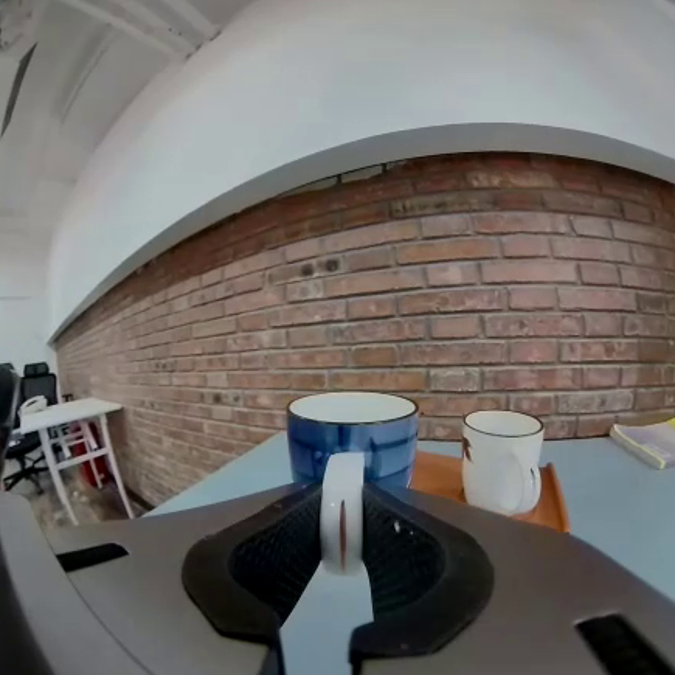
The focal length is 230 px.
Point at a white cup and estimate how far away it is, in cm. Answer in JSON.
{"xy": [340, 523], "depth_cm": 9.2}
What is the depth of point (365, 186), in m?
0.492
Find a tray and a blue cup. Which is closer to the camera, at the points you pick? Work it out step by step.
Tray: pixel (436, 474), depth ≈ 26.8 cm
Blue cup: pixel (334, 427), depth ≈ 11.1 cm
Depths: 11.1 < 26.8
Closer to the camera: blue cup
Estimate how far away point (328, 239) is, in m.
0.546
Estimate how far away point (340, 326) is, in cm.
56.2
